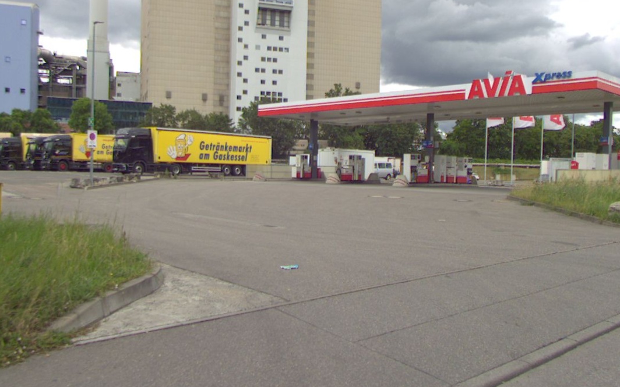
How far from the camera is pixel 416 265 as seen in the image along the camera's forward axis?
8.58 meters

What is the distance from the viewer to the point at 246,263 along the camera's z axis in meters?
8.08

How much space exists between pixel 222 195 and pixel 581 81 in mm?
17049

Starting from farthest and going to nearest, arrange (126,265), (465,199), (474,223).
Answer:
(465,199), (474,223), (126,265)

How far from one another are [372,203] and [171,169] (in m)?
32.5

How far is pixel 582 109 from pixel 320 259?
3319 centimetres

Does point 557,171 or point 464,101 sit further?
point 464,101

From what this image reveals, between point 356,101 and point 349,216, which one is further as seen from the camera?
point 356,101

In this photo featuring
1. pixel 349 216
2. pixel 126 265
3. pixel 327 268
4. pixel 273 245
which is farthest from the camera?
pixel 349 216

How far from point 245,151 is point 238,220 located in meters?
40.6

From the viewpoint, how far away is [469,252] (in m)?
10.0

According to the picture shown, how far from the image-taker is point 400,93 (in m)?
34.1

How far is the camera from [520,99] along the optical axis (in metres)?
33.1

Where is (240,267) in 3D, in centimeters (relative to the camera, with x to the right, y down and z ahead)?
(-93, 96, 771)

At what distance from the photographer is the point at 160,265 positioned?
772 centimetres

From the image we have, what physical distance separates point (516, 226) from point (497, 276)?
24.0 ft

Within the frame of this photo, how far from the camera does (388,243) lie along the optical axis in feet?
36.2

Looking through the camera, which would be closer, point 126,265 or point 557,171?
point 126,265

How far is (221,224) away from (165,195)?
11194 millimetres

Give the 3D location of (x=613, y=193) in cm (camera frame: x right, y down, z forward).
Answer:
(958, 0, 1913)

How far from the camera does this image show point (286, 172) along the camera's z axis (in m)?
45.3

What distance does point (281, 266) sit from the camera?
797 cm

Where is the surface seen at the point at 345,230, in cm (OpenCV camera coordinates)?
(81, 81, 1349)
